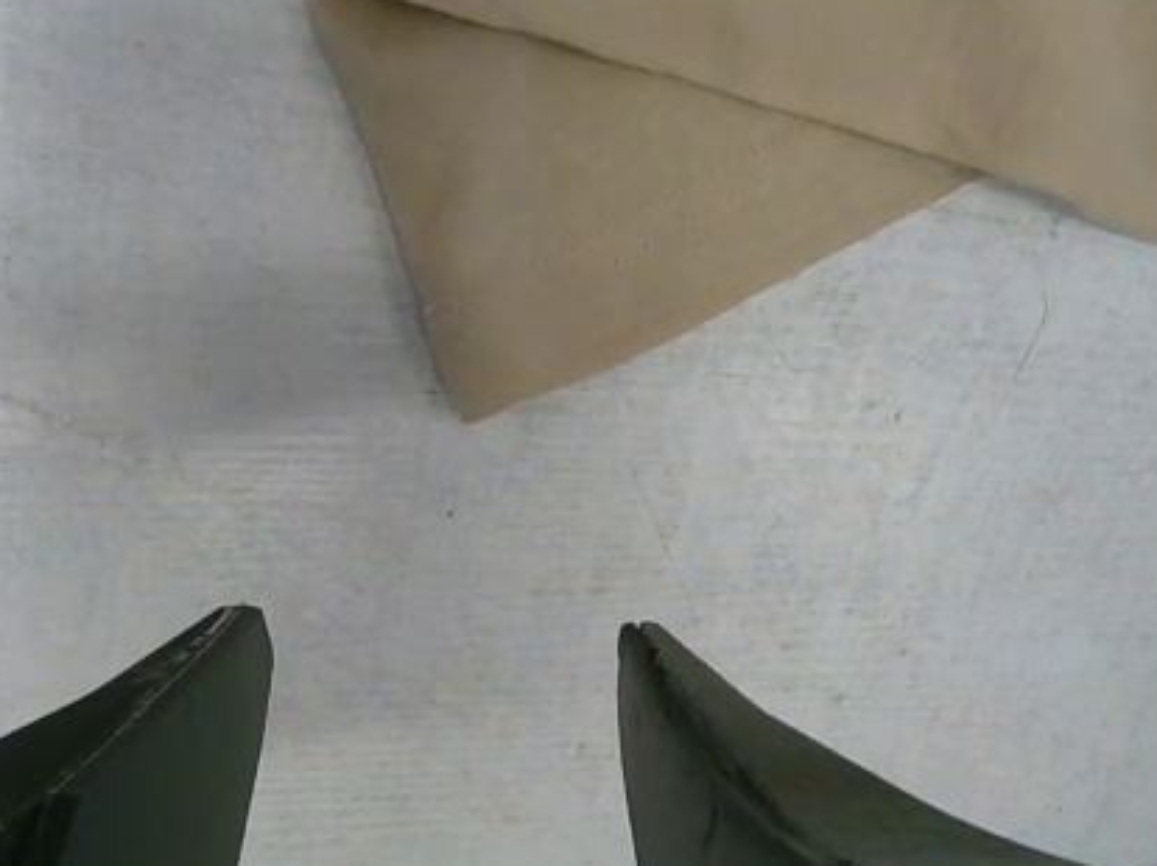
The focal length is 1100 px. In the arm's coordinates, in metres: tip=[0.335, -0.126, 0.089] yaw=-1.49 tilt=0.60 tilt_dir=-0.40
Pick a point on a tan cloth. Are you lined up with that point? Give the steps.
Tan cloth: pixel (652, 68)
Going straight down, the gripper lands at: (340, 473)
Gap right in the picture ~ 0.059 m
Gap up in the picture ~ 0.074 m
Picture right, in the arm's axes = (cos(yaw), sin(yaw)) = (cos(-1.49), sin(-1.49)) = (0.081, -0.997)
Picture up, in the arm's axes = (-sin(yaw), cos(yaw)) = (0.997, 0.081)
Move = gap right * picture right + gap up * picture up = 0.059 * (0.081, -0.997) + 0.074 * (0.997, 0.081) = (0.079, -0.053) m
Target = tip + move = (0.335, -0.126) + (0.079, -0.053) = (0.414, -0.179) m
Distance to move = sqrt(0.079**2 + (-0.053)**2) = 0.095 m
Lined up (within 0.02 m)? 0.095 >= 0.02, so no
